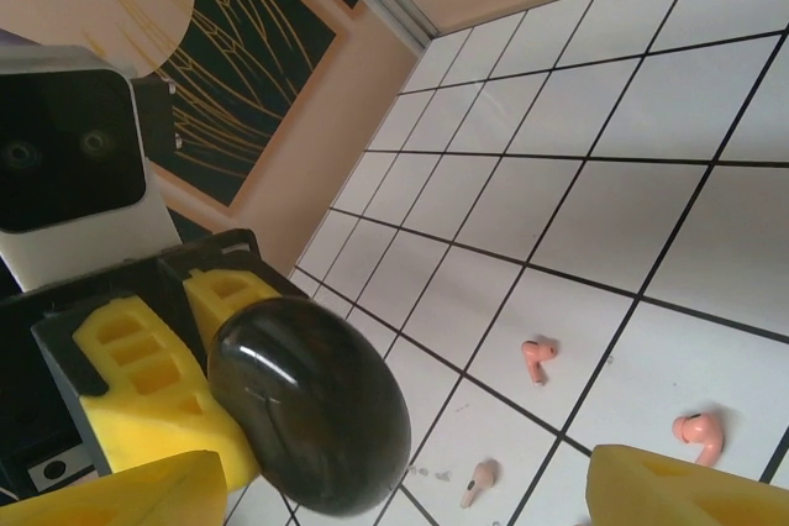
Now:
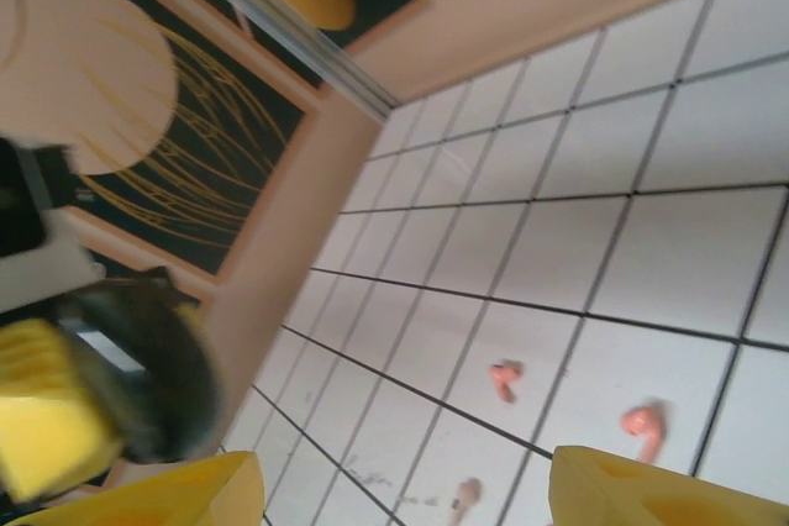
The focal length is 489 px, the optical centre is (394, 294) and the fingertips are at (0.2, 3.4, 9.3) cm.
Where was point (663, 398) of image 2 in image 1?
[726, 405]
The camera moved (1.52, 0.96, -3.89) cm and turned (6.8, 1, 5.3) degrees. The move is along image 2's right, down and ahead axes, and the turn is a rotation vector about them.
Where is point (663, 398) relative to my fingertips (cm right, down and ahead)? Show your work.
Same point in image 1: (726, 405)
Lens distortion: small
With the camera's turn undone = (726, 405) rotated by (-6.8, -1, -5.3) degrees = (735, 434)
Shift in x = 735 - 663 = 72 px
Pixels from centre = 735 - 394 = 341 px
Depth = (focal length * move right - pixels from centre * move ahead) / shift = (489 * 1.52 - 341 * (-3.89)) / 72 = (743.28 - (-1326.49)) / 72 = 2069.77 / 72 = 28.7 cm
Right of the camera: about 15.9 cm
Down from the camera: about 6.2 cm
From the fingertips = (right, down, depth) - fingertips = (15.9, 6.2, 28.7) - (0.2, 3.4, 9.3) = (15.7, 2.8, 19.4) cm
Would the fingertips close on that exact spot? no
